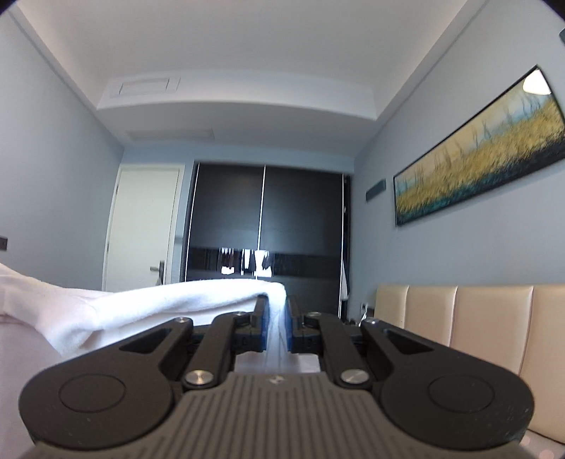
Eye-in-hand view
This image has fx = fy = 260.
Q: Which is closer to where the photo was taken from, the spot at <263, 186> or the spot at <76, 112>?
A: The spot at <76, 112>
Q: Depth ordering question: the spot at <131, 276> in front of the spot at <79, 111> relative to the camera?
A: Nope
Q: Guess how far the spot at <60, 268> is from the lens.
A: 1.79 m
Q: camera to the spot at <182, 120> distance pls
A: 2.40 m
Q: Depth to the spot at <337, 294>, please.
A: 2.92 m
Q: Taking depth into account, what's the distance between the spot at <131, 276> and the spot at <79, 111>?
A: 1.90 m
